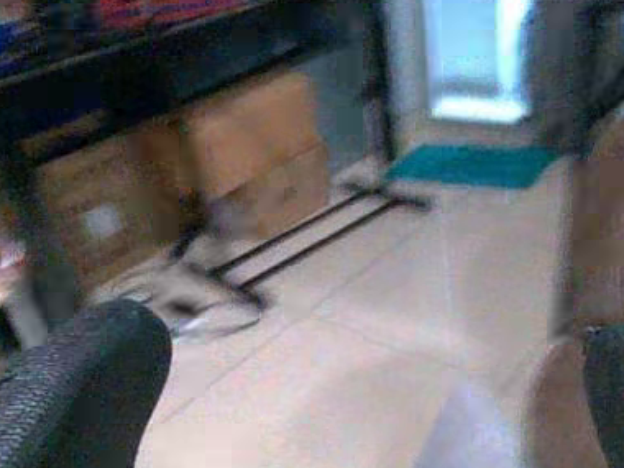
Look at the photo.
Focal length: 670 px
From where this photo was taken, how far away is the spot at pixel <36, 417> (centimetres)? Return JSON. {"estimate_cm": 6.4}
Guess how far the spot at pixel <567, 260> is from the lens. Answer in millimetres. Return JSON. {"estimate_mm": 815}
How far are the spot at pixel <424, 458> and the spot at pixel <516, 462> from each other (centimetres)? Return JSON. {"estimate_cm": 10.9}
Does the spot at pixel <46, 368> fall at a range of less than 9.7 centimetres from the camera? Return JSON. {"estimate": true}
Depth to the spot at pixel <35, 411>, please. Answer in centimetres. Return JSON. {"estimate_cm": 6.5}
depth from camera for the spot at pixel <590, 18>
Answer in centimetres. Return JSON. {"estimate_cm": 111.2}
